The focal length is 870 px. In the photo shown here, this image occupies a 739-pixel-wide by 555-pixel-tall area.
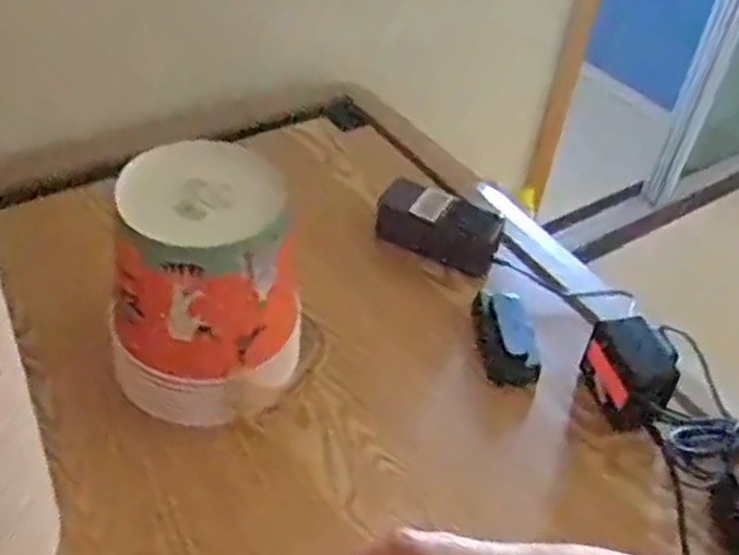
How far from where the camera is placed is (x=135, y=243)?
0.64 meters

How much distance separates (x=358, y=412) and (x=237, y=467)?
0.12 metres

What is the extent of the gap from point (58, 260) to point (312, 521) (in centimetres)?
45.3

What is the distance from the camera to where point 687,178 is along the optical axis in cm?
238.4

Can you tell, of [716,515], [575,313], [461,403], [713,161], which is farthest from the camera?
[713,161]

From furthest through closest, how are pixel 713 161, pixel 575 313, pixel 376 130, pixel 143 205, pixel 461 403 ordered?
1. pixel 713 161
2. pixel 376 130
3. pixel 575 313
4. pixel 461 403
5. pixel 143 205

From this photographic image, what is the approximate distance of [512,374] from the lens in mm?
796

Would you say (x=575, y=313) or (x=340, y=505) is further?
(x=575, y=313)

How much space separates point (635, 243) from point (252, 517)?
7.045ft

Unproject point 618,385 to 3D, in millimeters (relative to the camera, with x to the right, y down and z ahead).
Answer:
(215, 93, 756)

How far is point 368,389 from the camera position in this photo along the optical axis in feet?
2.60

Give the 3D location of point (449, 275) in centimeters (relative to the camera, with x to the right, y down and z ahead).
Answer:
(8.3, -0.2, 91.3)

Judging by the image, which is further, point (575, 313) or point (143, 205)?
point (575, 313)

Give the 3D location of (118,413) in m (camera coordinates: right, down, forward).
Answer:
(-0.216, 0.117, 0.746)

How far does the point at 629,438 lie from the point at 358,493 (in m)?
0.26

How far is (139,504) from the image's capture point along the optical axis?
68.5 cm

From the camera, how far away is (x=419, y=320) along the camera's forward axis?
86.7cm

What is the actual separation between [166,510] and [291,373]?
0.17m

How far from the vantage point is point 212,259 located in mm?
636

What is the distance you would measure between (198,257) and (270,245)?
2.29 inches

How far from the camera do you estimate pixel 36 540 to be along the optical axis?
22.99 inches

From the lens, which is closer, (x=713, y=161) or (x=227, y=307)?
(x=227, y=307)

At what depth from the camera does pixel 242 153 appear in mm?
704
